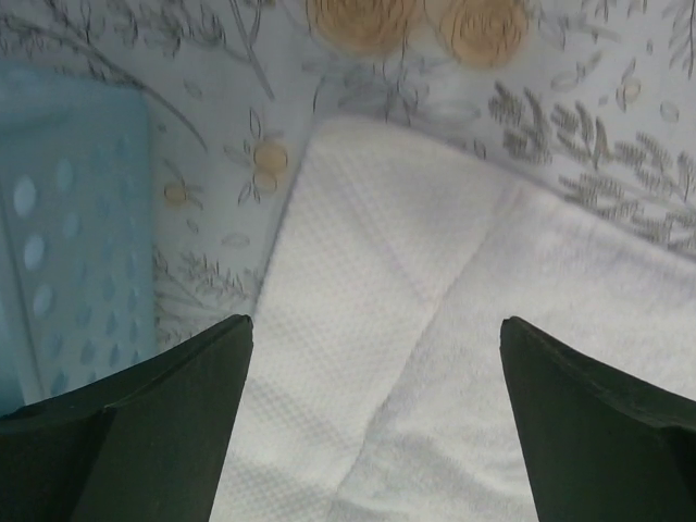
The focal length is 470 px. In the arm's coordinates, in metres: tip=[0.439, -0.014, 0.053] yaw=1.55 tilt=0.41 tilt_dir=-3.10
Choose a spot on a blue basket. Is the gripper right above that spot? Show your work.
Blue basket: at (37, 228)
Where the gripper would land: (381, 255)
Offset right in the picture ≈ -0.083 m
Offset up in the picture ≈ 0.040 m
Picture right, in the arm's axes = (cos(yaw), sin(yaw)) = (cos(1.55), sin(1.55)) = (0.021, 1.000)
Picture up, in the arm's axes = (-sin(yaw), cos(yaw)) = (-1.000, 0.021)
Move = offset right * picture right + offset up * picture up = -0.083 * (0.021, 1.000) + 0.040 * (-1.000, 0.021) = (-0.042, -0.082) m
New position = tip + move = (0.439, -0.014) + (-0.042, -0.082) = (0.397, -0.096) m
Length of the move = sqrt((-0.042)^2 + (-0.082)^2) = 0.092 m
Lined up (within 0.02 m)? 0.092 >= 0.02, so no
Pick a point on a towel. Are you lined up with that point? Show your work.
Towel: at (431, 247)
Where the gripper would land: (381, 255)
Offset right in the picture ≈ 0.021 m
Offset up in the picture ≈ 0.003 m
Picture right, in the arm's axes = (cos(yaw), sin(yaw)) = (cos(1.55), sin(1.55)) = (0.021, 1.000)
Picture up, in the arm's axes = (-sin(yaw), cos(yaw)) = (-1.000, 0.021)
Move = offset right * picture right + offset up * picture up = 0.021 * (0.021, 1.000) + 0.003 * (-1.000, 0.021) = (-0.003, 0.021) m
New position = tip + move = (0.439, -0.014) + (-0.003, 0.021) = (0.436, 0.007) m
Length of the move = sqrt((-0.003)^2 + 0.021^2) = 0.021 m
Lined up (within 0.02 m)? 0.021 >= 0.02, so no
